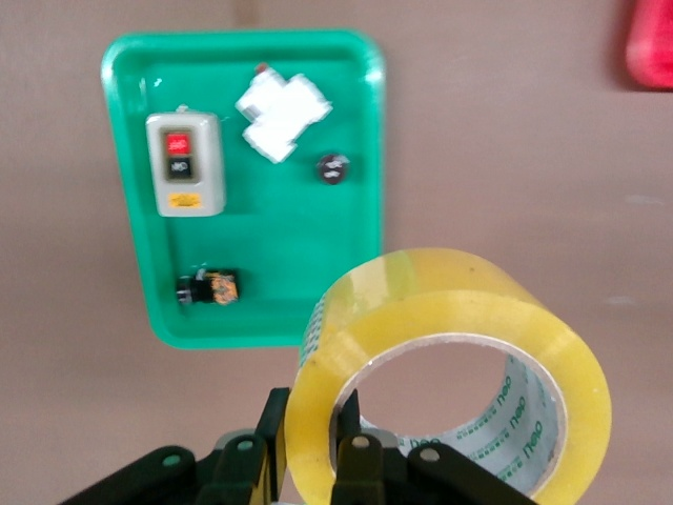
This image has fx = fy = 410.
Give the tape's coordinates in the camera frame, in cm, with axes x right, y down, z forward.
[7.1, 6.3, 14.2]
